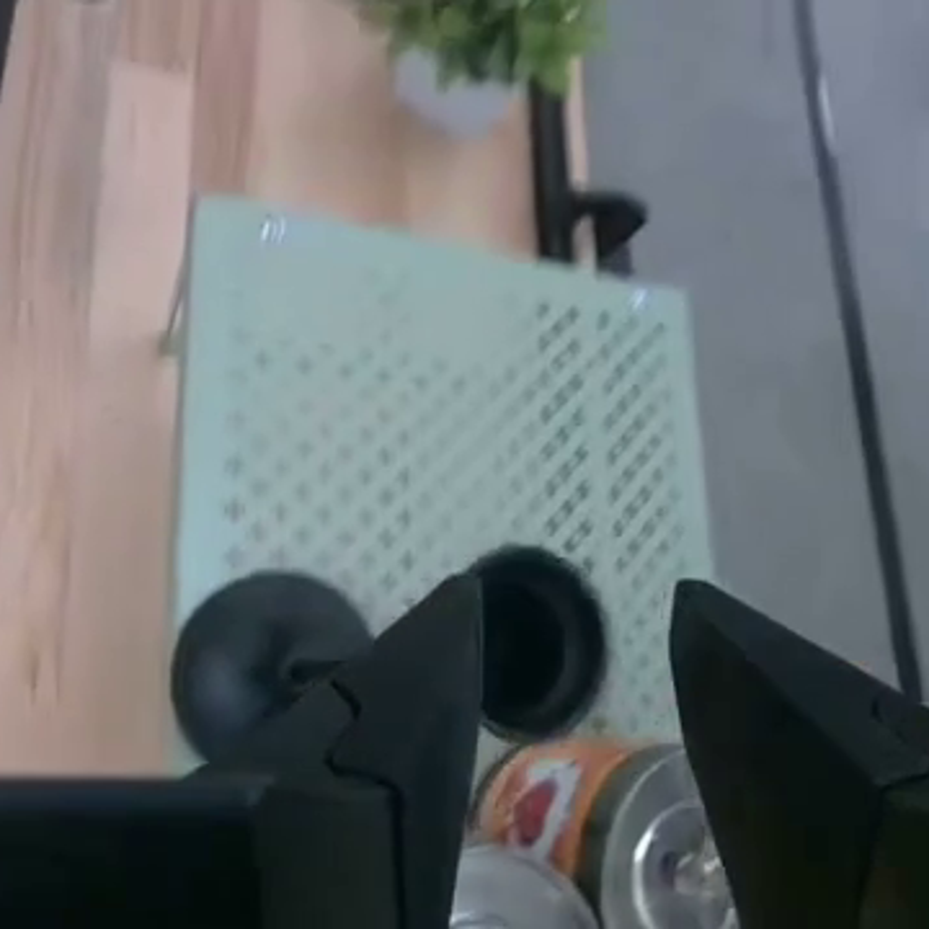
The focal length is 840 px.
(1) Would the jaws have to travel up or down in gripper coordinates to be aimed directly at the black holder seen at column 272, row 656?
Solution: down
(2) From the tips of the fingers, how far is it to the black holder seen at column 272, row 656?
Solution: ~180 millimeters
